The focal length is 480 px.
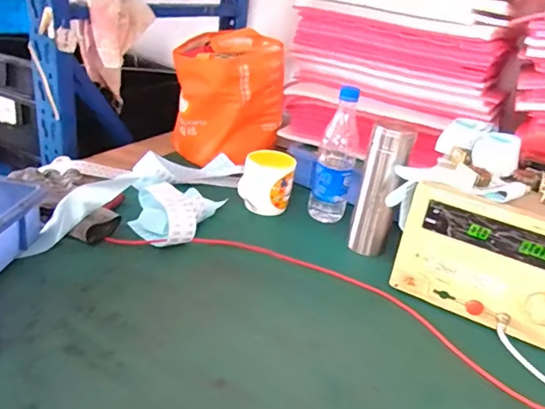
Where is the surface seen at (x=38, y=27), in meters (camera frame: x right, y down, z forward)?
(-0.396, -0.299, 0.806)

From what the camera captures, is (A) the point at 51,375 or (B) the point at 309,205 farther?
(B) the point at 309,205

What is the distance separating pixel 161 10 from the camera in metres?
1.003

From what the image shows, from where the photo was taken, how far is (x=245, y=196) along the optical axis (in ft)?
2.565

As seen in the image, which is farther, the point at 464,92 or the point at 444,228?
the point at 464,92

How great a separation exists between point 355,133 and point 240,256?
28.3 cm

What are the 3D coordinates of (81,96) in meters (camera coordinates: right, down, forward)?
(-0.367, -0.207, 0.915)

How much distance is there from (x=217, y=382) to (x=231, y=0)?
1.026 metres

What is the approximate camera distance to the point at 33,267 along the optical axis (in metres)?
0.607

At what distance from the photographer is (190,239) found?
0.691 m

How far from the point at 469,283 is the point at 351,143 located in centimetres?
27.9

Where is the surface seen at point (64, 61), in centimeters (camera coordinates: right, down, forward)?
(-37.2, -25.5, 85.1)

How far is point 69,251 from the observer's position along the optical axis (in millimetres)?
647

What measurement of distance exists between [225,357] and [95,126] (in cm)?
66.1

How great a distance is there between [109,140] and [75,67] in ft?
0.675

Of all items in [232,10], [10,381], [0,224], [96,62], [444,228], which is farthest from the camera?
[232,10]

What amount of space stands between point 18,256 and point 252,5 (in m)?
0.897

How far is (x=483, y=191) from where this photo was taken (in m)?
0.602

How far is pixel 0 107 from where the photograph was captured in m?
1.028

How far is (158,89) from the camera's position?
118.3 centimetres

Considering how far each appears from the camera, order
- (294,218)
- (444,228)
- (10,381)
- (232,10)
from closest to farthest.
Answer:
(10,381)
(444,228)
(294,218)
(232,10)

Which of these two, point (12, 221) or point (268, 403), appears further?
point (12, 221)

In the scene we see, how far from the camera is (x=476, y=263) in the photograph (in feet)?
2.080
